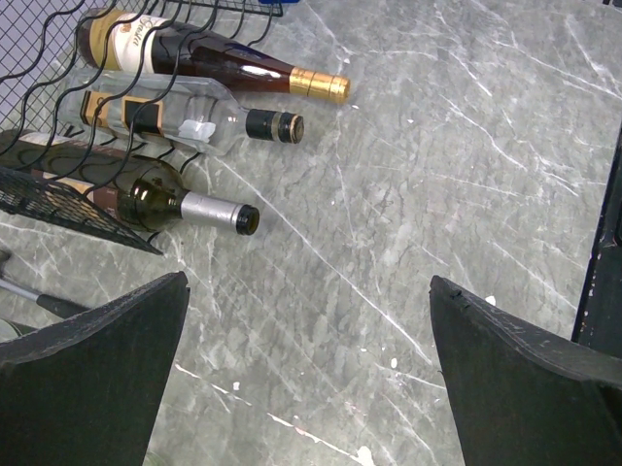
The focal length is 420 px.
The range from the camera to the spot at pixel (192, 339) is 0.401 metres.
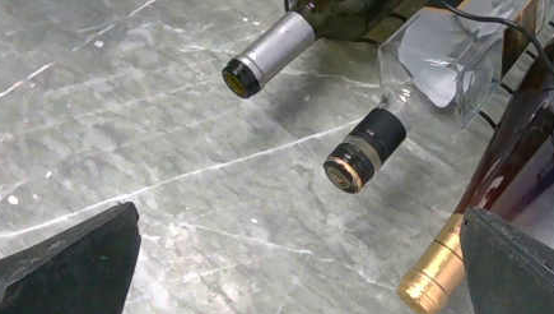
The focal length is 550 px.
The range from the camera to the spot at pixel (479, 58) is 0.350 metres.
